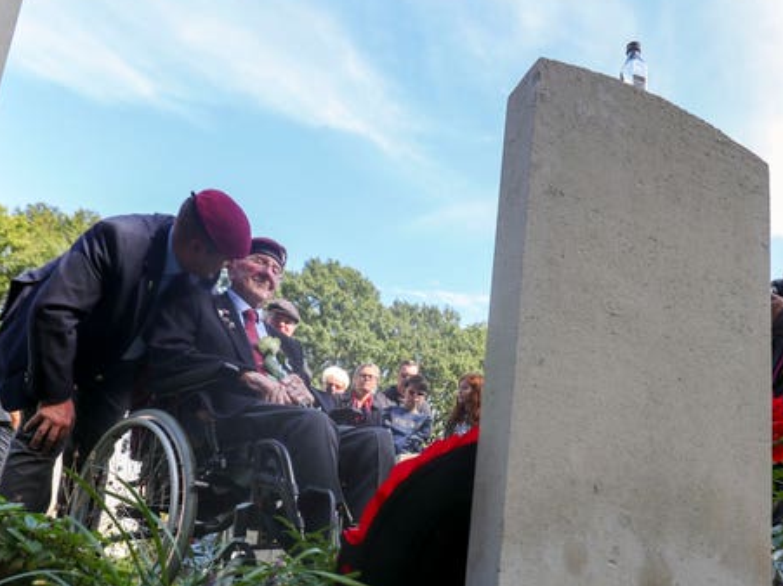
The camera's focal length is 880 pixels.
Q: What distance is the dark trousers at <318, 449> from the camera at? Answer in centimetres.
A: 272.3 cm.
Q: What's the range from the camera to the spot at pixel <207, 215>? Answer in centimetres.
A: 280.6 cm.
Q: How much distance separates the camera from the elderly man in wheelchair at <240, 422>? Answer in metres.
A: 2.696 m.
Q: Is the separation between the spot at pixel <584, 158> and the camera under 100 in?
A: Yes.
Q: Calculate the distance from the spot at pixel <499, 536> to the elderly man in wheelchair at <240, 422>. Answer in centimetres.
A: 135.1 cm.
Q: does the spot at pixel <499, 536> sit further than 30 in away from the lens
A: Yes.
